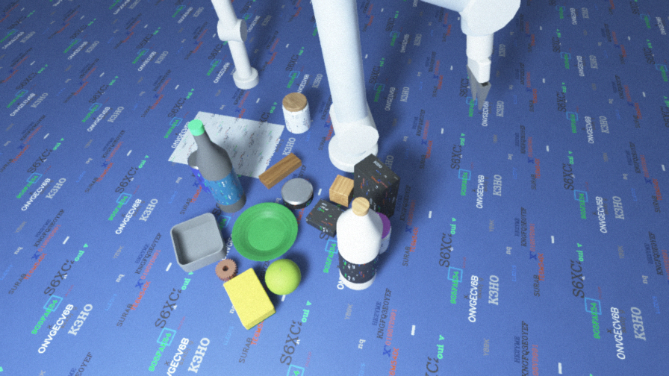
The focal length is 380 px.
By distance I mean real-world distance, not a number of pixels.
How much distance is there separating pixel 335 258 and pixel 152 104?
32.77 inches

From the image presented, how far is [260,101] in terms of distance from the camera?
1.256 meters

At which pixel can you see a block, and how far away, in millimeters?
(280, 171), 1058 millimeters

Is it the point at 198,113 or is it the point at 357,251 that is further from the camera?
the point at 198,113

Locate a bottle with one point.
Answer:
[358,244]

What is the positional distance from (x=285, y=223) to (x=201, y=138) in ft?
1.011

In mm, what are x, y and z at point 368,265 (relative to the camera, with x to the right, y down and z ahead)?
(70, 160, 777)

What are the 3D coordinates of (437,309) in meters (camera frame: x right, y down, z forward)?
(0.232, 0.274, 0.855)

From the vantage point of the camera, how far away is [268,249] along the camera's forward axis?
0.948 metres

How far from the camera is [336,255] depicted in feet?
3.074

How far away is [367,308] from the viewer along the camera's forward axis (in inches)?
33.92

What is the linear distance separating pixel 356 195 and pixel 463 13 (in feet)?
1.551

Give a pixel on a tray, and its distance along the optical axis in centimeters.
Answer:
[198,242], 96.7 centimeters

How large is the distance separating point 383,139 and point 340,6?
1.668 feet

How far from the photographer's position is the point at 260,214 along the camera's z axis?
100.0cm

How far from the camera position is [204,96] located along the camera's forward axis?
1278 millimetres

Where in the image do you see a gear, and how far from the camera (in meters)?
(225, 266), 0.913 meters

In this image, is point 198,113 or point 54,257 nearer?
point 54,257

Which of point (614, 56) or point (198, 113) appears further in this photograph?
point (614, 56)

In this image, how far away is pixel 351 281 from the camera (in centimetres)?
85.1

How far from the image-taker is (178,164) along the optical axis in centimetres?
111.7
